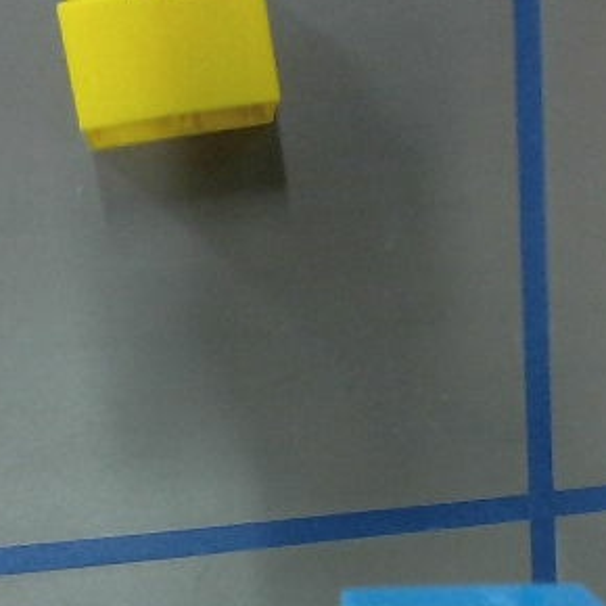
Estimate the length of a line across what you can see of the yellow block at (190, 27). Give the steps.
Real span ≈ 6.4 cm
Endpoints: (65, 47), (266, 16)
Span in pixels = √((266 - 65)² + (47 - 16)²) = 203 px
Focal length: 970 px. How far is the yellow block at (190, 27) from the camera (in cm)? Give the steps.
Depth = focal length × real span / span in pixels = 970 × 6.4 / 203 = 30.6 cm
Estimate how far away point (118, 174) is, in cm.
36.7
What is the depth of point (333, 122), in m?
0.375
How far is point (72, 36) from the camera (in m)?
0.305
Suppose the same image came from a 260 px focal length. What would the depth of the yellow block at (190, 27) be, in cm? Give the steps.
Depth = focal length × real span / span in pixels = 260 × 6.4 / 203 = 8.2 cm
